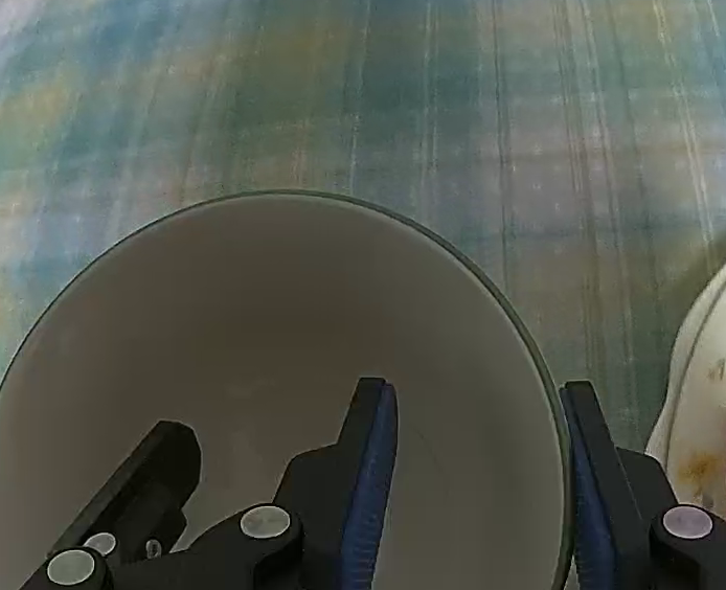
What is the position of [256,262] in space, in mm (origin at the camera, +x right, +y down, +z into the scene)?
(-24, -7, 144)

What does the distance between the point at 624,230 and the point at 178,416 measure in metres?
0.17

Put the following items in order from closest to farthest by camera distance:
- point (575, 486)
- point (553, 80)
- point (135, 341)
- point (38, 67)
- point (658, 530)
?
point (658, 530) < point (575, 486) < point (135, 341) < point (553, 80) < point (38, 67)

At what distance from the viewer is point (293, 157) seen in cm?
27.6

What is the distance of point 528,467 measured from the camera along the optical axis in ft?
0.34

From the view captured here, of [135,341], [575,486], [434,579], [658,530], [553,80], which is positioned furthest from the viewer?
[553,80]

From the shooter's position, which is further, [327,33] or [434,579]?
[327,33]

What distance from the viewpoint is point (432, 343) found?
126mm

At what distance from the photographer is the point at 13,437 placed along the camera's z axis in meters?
0.13

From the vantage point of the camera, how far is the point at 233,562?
0.07 metres

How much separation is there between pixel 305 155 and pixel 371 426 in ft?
0.62

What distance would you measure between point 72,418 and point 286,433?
5.3 centimetres

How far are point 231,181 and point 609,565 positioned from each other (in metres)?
0.24

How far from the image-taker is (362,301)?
137 mm

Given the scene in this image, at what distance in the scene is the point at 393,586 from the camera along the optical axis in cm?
13.6

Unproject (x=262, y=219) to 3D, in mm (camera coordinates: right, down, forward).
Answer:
(-22, -16, 139)

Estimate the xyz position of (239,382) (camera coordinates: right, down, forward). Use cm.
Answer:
(-3.1, 2.2, 15.7)

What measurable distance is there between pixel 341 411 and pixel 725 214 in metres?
0.16

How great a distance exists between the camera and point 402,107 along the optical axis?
26.8cm

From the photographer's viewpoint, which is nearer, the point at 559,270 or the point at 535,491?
the point at 535,491

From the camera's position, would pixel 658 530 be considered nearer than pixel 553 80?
Yes

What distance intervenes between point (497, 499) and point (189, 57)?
0.29 meters

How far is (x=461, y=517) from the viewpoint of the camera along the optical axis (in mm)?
126
